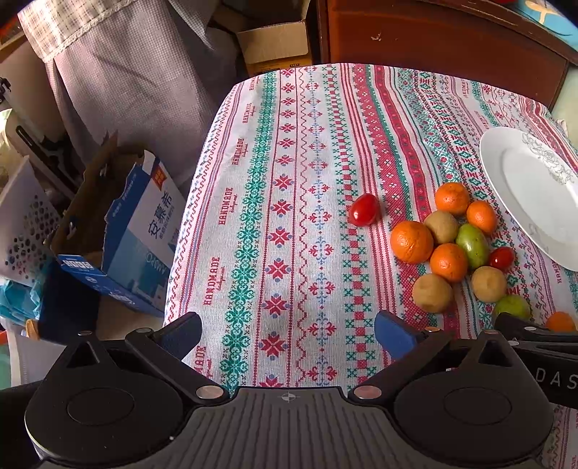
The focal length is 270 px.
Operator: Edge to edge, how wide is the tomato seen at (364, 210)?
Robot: About 2.2cm
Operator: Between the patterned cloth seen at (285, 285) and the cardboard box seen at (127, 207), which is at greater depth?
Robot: The cardboard box
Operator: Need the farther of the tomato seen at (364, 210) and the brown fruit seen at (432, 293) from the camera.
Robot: The tomato
